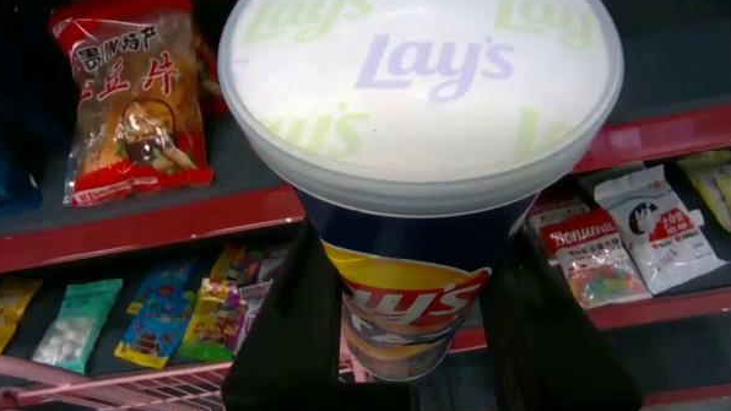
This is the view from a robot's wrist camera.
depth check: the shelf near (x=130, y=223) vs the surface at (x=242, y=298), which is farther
the surface at (x=242, y=298)
